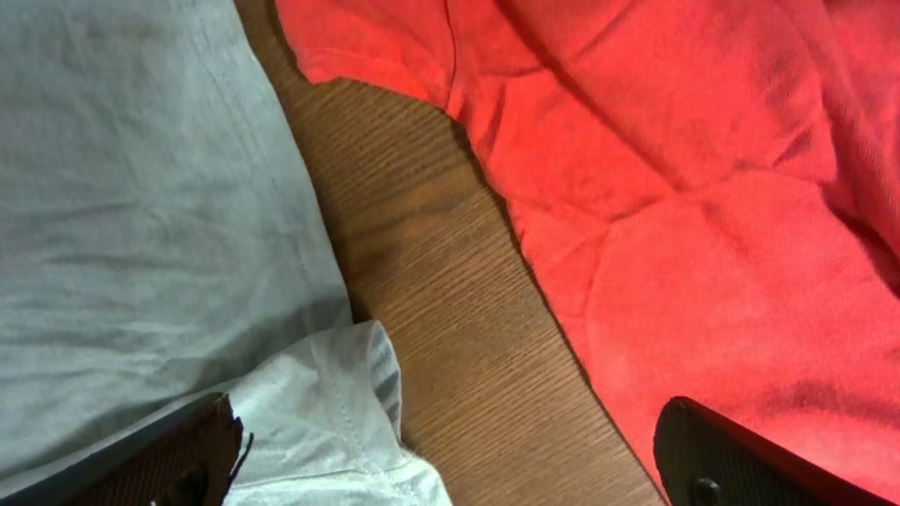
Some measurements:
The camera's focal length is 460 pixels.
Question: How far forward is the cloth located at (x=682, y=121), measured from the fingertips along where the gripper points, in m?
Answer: 0.11 metres

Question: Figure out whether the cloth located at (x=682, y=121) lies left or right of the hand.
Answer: Right

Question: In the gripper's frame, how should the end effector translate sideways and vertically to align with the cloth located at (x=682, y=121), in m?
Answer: Right 0.09 metres / up 0.04 metres

